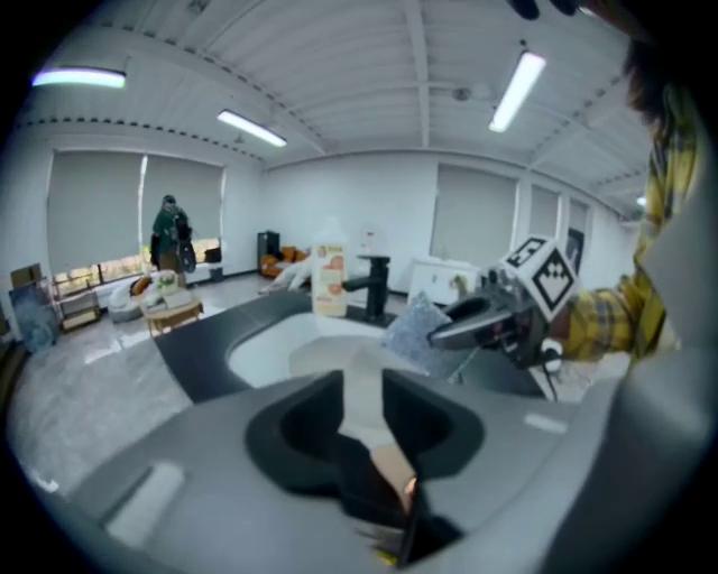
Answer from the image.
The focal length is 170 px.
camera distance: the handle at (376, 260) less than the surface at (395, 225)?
Yes

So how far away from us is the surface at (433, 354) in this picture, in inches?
Around 7.8 in

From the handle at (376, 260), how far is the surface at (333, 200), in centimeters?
Around 318.0 cm

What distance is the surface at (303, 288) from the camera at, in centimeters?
Around 297.9 cm

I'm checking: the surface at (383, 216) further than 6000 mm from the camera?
No

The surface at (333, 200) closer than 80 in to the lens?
No

